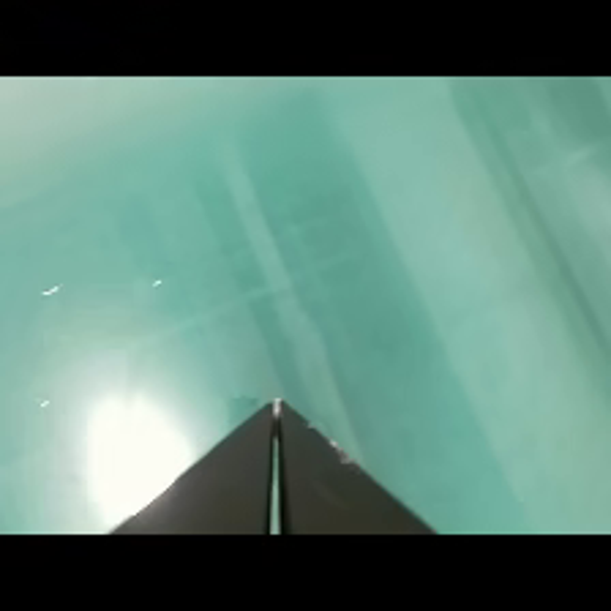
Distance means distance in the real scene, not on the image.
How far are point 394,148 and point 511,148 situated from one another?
0.09 m

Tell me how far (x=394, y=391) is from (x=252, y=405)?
10.1cm

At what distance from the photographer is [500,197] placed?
0.50 meters

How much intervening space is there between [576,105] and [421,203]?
6.09 inches

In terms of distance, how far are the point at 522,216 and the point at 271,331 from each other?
0.21m

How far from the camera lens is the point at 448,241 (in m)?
0.49

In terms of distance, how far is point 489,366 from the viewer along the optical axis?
18.61 inches

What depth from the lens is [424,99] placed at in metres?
0.52

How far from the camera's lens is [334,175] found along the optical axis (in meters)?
0.50

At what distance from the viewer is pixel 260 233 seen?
49.1 centimetres

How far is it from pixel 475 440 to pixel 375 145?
9.20 inches

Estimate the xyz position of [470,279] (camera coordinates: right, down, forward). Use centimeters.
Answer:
(13.8, -2.7, 48.6)

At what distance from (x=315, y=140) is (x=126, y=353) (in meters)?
0.22

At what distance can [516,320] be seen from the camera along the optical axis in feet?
1.58

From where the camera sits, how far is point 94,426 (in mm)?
458

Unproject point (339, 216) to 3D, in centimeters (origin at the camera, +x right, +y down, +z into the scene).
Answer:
(4.1, -7.5, 49.4)

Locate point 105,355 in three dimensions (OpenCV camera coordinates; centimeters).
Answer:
(-12.8, 2.9, 46.8)

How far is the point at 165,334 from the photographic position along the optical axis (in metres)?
0.47
